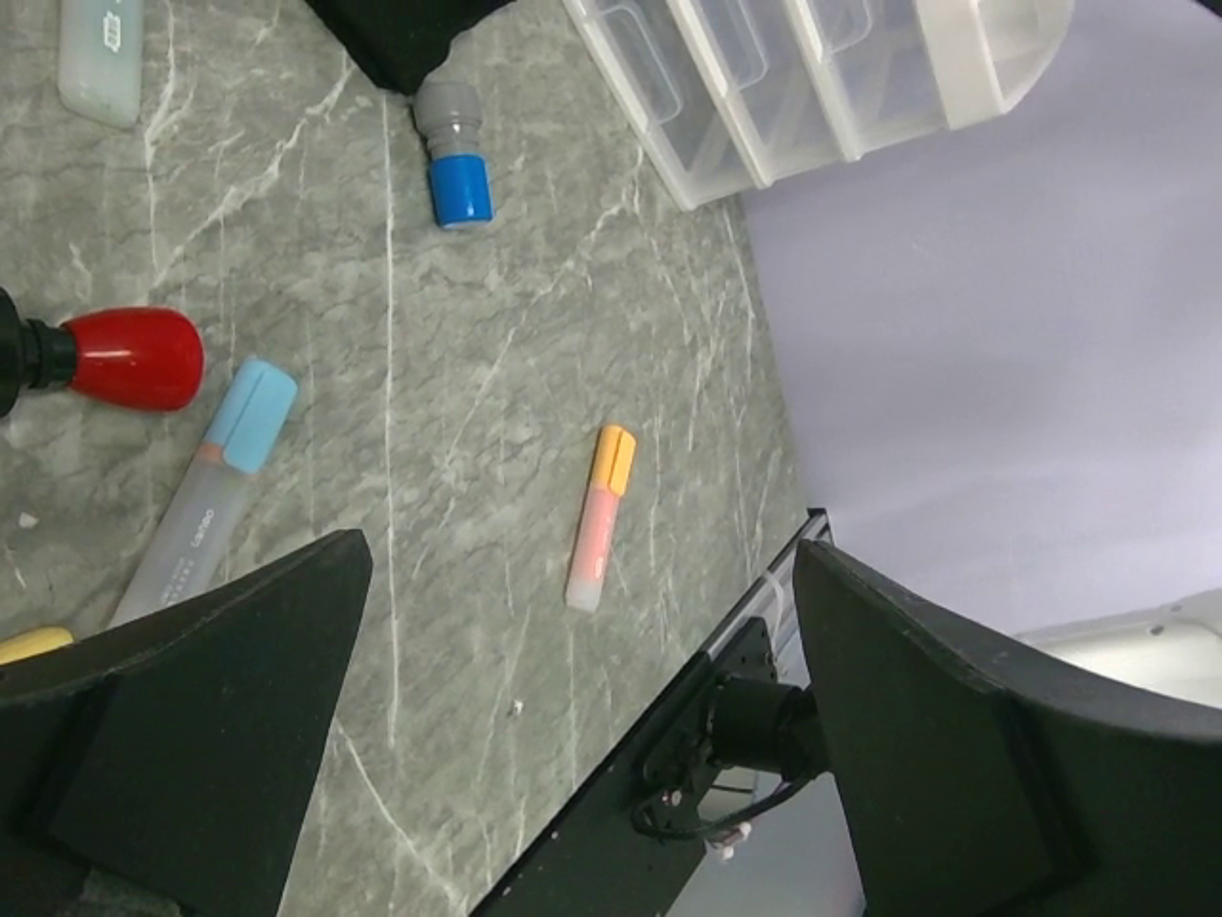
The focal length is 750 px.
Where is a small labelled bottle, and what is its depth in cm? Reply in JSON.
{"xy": [447, 115], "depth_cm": 36.1}
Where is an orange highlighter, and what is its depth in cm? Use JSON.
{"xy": [617, 444], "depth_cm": 47.0}
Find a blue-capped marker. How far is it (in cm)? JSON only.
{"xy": [180, 562], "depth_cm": 26.0}
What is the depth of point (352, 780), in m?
0.32
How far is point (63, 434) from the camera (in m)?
0.25
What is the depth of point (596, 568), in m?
0.45
